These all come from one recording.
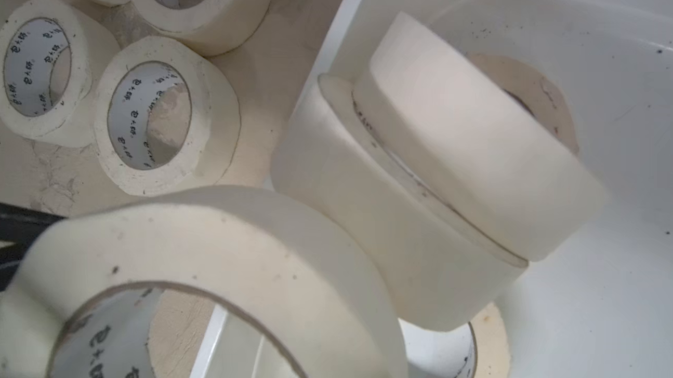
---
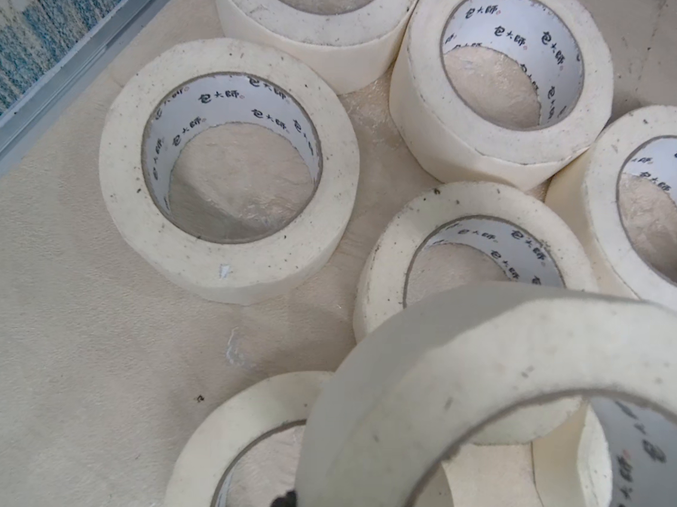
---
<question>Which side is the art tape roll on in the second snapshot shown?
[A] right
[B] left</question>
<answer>[B] left</answer>
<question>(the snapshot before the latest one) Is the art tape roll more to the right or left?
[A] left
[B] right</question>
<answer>[B] right</answer>
